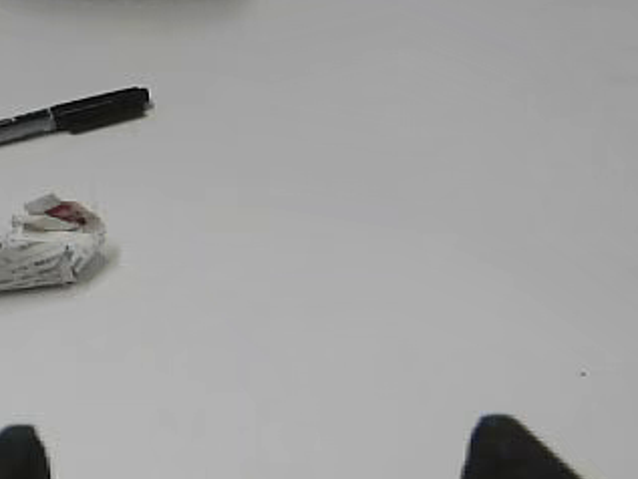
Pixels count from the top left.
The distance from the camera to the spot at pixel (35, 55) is 50.1 cm.
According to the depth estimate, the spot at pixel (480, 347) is 41.5 cm from the camera.
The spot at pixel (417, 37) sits 54.6 cm from the camera.
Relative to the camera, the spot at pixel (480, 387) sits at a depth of 40.2 cm.
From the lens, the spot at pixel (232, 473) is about 36.3 cm away.
